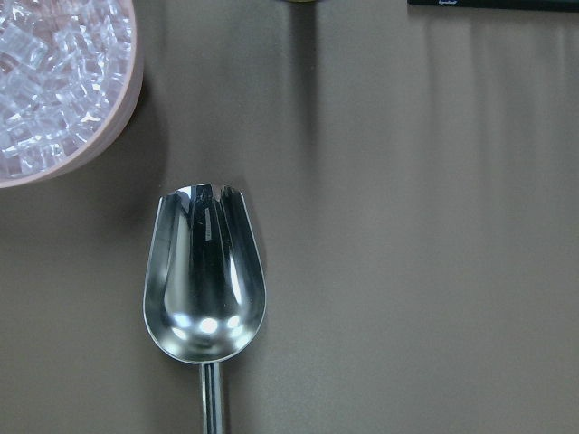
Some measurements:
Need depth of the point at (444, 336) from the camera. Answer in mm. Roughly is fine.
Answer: 381mm
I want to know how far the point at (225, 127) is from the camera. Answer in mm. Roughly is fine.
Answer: 379mm
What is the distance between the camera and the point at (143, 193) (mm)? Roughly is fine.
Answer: 377mm
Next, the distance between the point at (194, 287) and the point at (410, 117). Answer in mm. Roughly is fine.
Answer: 245mm
